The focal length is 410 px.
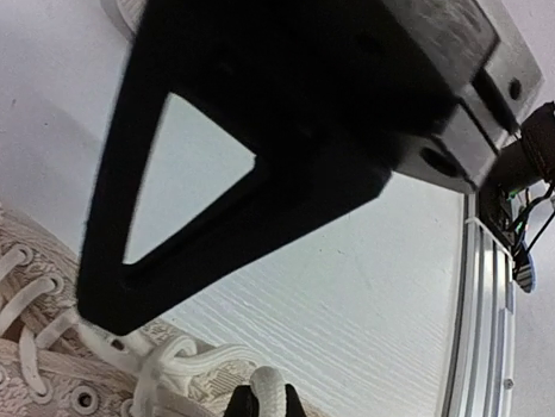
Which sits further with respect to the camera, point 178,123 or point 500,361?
point 500,361

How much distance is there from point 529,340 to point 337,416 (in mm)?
301

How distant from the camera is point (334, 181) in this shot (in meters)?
0.09

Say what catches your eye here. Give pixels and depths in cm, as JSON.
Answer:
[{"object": "aluminium rail", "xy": [481, 366], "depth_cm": 31.9}]

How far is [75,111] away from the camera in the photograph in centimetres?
21.4

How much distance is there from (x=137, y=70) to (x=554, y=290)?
0.64 m

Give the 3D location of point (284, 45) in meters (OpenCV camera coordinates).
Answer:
(0.001, -0.030, 0.071)

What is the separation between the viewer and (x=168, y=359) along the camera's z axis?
129 millimetres

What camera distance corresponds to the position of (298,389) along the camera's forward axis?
22.4cm

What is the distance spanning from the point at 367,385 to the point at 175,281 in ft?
0.69

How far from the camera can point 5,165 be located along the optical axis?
0.18 meters

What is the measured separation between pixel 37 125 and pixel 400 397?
0.978 feet

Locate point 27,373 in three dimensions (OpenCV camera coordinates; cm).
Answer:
(-7.9, 5.4, 10.6)

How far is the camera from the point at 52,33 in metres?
0.22

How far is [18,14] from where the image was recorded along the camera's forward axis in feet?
0.70

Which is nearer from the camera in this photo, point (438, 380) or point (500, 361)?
point (438, 380)

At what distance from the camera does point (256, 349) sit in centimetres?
22.0

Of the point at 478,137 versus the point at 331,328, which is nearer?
the point at 478,137
